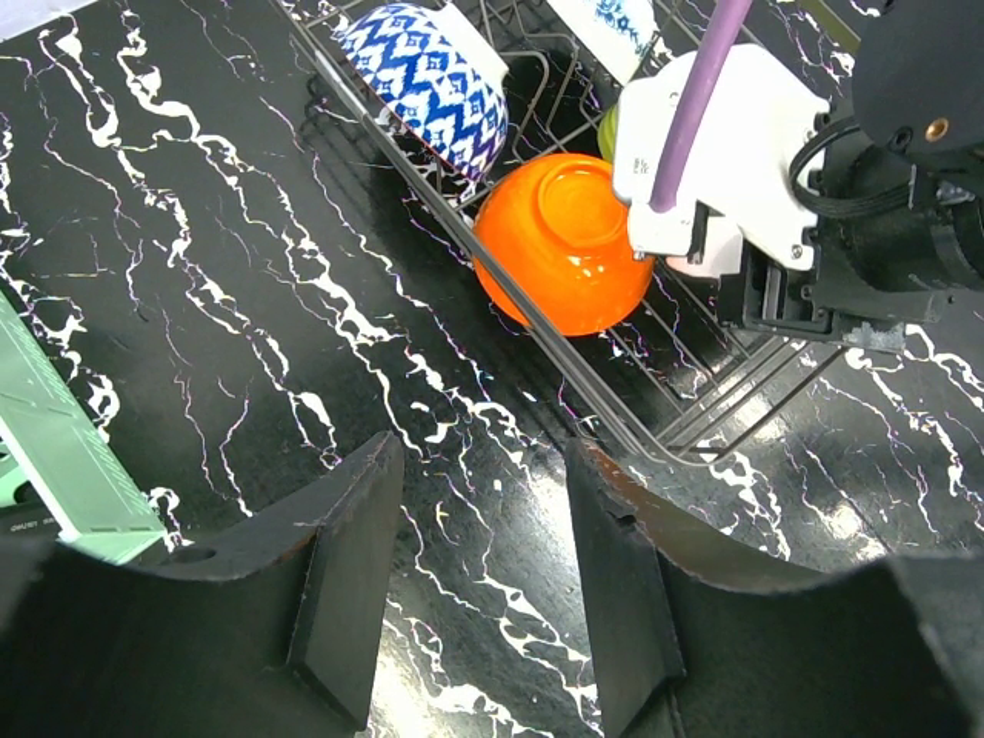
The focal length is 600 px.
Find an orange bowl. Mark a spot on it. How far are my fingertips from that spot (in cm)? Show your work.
Where the fingertips would meet: pixel (486, 452), depth: about 14.9 cm
Orange bowl: pixel (551, 223), depth: about 32.7 cm
Forward = object depth - fingertip depth = 32.7 - 14.9 = 17.8 cm
Right of the fingertips: about 3.3 cm
Down from the fingertips: about -10.2 cm
Total distance = sqrt(forward^2 + right^2 + down^2) = sqrt(17.8^2 + 3.3^2 + (-10.2)^2) = 20.8 cm
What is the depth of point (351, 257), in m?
0.396
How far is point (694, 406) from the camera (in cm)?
39.2
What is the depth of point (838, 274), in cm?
21.6
